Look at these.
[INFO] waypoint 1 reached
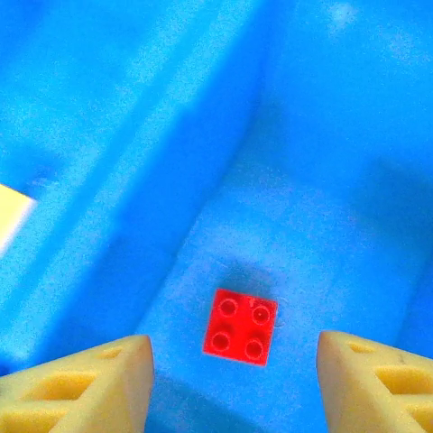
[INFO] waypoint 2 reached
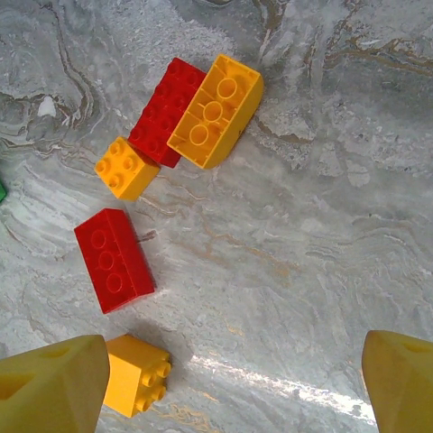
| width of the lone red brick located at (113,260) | 38mm. |
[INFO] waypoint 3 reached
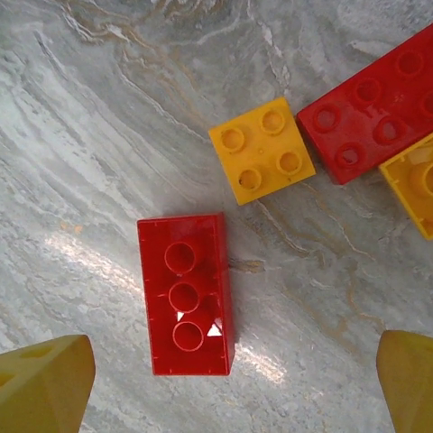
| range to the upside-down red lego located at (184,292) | 143mm. |
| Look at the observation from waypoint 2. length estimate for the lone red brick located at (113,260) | 64mm. |
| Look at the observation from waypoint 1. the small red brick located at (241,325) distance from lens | 173mm. |
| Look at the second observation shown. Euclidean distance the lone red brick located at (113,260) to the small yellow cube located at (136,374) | 73mm. |
